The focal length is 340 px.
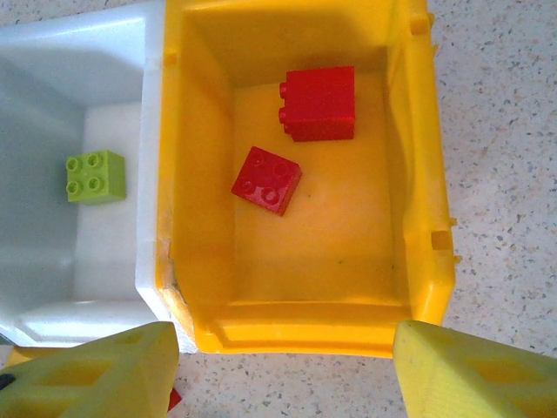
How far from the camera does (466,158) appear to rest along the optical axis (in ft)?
0.666

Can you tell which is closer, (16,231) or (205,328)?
(205,328)

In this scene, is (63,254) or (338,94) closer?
(338,94)

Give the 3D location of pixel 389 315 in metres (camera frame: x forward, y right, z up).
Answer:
(0.161, 0.052, -0.049)

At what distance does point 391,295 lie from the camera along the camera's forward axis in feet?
0.648

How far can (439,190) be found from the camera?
131mm

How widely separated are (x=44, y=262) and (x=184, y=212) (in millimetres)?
129

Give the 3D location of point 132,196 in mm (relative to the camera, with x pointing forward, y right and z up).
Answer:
(242, -105, 11)

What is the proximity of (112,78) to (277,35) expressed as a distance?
11.5cm

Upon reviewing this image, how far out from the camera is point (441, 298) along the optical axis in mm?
131

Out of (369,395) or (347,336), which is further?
(369,395)

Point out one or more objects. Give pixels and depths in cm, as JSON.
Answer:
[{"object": "green lego", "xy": [96, 176], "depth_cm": 22.9}, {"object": "yellow container", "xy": [304, 309], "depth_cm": 17.6}, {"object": "white container", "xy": [78, 52], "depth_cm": 19.2}]

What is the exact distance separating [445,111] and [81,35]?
213mm

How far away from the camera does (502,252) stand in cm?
19.3

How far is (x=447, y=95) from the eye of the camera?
210 mm

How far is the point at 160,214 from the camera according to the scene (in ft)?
0.495

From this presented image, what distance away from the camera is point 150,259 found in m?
0.149

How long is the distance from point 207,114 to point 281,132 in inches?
2.17
